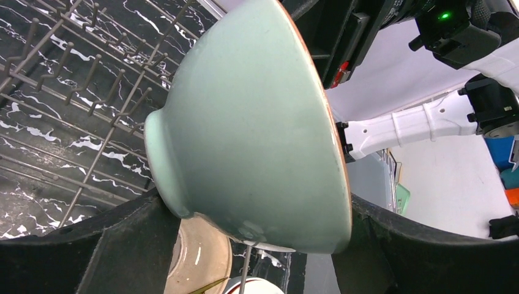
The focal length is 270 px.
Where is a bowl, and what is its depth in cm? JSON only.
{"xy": [247, 166], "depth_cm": 8.1}
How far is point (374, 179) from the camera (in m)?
0.89
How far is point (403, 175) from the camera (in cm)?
253.5
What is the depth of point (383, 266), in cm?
7.4
